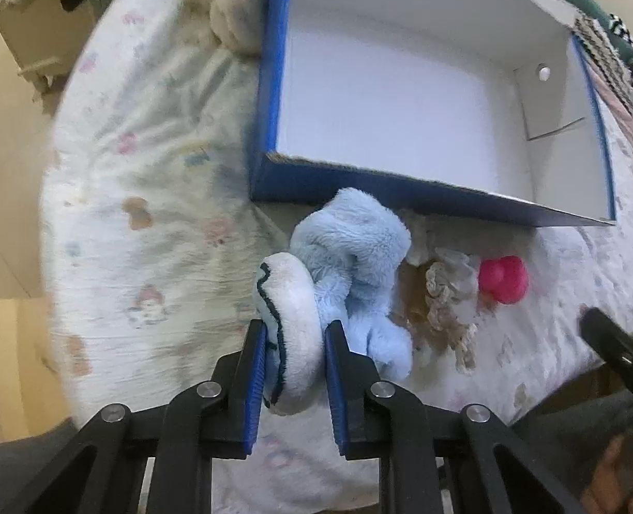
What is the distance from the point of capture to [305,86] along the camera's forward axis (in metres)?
0.26

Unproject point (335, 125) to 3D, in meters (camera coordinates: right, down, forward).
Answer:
(0.018, -0.114, 0.260)

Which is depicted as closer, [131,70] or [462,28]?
[131,70]

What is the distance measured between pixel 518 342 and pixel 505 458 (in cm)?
27.0

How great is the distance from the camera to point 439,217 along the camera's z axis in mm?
273

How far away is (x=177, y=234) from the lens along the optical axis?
0.700ft

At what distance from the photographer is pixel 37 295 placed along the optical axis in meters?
0.56

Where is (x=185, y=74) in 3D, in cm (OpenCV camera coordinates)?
(-12.0, -17.0, 24.4)

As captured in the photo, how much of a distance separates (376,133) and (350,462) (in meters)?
0.27

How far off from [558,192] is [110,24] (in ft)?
1.77

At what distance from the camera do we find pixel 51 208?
0.19 meters

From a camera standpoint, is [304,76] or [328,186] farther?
[304,76]

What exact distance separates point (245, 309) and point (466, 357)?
160 millimetres

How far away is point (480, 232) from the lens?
285 mm

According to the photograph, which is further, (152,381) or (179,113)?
(179,113)

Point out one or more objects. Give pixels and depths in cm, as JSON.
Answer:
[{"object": "blue box", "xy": [276, 48], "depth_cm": 13.5}, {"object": "light blue fluffy sock", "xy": [349, 255], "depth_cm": 12.2}, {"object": "pink soft toy", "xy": [503, 280], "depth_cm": 25.3}]

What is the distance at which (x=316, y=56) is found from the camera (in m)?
0.26

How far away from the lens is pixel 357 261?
0.404 ft
